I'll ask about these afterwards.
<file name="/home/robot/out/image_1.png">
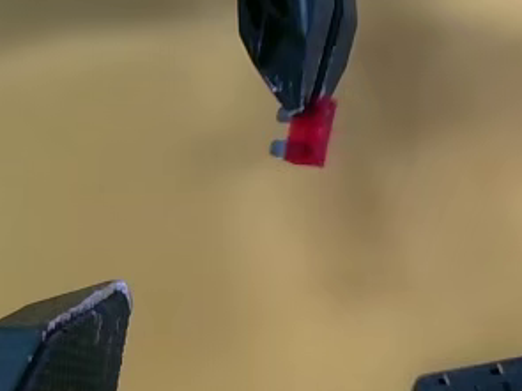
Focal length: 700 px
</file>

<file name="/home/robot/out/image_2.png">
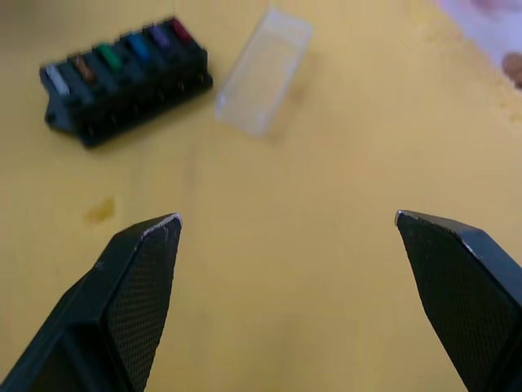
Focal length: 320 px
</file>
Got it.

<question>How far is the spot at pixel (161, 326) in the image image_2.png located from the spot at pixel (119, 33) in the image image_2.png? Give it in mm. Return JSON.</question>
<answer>{"result_mm": 217}</answer>
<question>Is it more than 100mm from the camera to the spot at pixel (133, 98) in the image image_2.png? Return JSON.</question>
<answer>{"result": true}</answer>
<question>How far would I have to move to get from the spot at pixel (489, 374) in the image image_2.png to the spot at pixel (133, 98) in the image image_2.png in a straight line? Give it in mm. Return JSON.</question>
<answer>{"result_mm": 199}</answer>
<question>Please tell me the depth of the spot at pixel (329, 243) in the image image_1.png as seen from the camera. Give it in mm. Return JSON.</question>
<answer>{"result_mm": 218}</answer>
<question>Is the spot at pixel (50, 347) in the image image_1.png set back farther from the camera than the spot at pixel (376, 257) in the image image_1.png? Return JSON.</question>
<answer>{"result": false}</answer>
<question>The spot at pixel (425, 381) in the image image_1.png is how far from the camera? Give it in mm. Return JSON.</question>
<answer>{"result_mm": 188}</answer>
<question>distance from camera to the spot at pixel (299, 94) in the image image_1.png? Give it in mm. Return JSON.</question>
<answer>{"result_mm": 188}</answer>
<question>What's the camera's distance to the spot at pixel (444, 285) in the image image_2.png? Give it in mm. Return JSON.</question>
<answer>{"result_mm": 77}</answer>
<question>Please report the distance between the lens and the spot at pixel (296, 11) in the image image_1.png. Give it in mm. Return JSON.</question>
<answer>{"result_mm": 188}</answer>
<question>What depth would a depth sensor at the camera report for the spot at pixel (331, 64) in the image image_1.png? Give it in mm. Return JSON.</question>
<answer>{"result_mm": 195}</answer>
